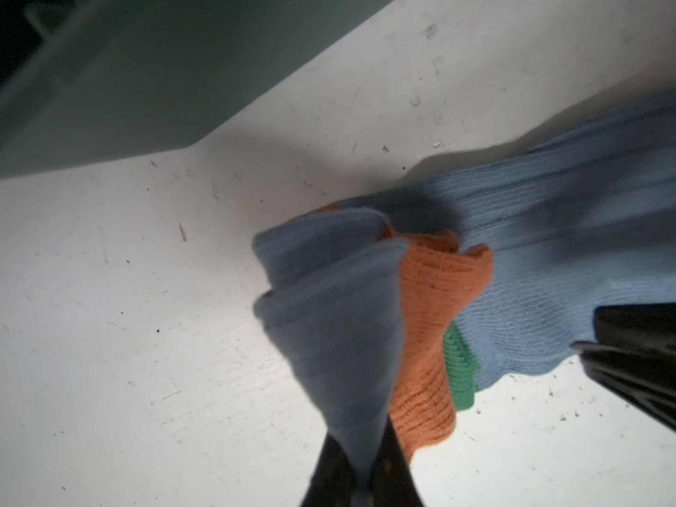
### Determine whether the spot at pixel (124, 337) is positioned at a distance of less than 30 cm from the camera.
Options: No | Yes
Yes

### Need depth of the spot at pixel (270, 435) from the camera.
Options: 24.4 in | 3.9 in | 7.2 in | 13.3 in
7.2 in

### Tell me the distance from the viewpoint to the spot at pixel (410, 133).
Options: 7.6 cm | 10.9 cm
10.9 cm

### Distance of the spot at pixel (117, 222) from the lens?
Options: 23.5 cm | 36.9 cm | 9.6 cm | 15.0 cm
15.0 cm

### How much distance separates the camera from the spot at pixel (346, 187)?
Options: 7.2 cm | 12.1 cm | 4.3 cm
12.1 cm

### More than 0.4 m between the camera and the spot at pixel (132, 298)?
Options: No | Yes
No

